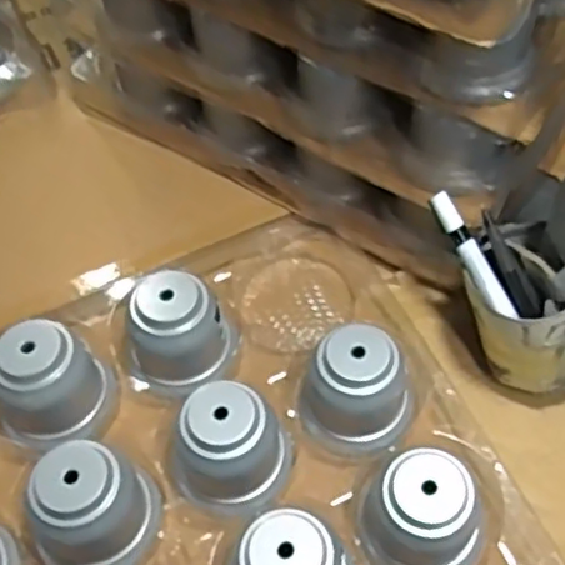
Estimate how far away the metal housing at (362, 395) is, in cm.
58.8
